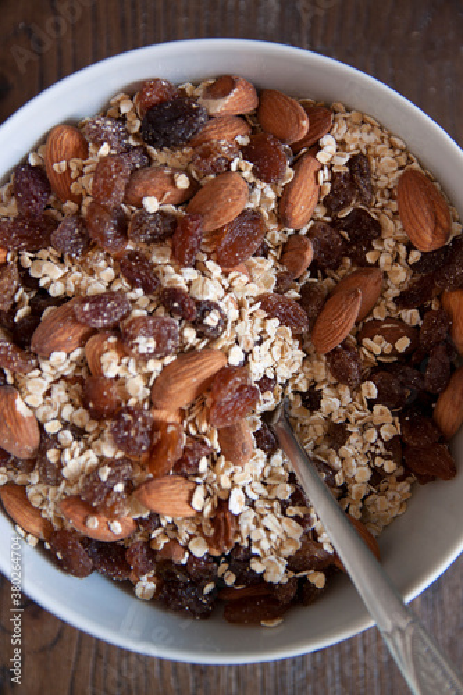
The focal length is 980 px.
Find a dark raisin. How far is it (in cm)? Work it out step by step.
Position in the image: (173, 123)
Opposite edges: (141, 134), (205, 109)
Size in the image = sqrt((205 - 141)^2 + (134 - 109)^2) = 69 px
Real size: about 1.9 cm
Distance from the camera = focal length * real size / size in the image = 980 * 1.9 / 69 = 27.0 cm
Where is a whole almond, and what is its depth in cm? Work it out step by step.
Position in the image: (423, 211)
Opposite edges: (408, 168), (437, 248)
Size in the image = sqrt((437 - 408)^2 + (248 - 168)^2) = 85 px
Real size: about 2.3 cm
Distance from the camera = focal length * real size / size in the image = 980 * 2.3 / 85 = 26.5 cm
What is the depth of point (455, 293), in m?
0.271
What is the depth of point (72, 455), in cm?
25.9
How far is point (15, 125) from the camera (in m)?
0.264
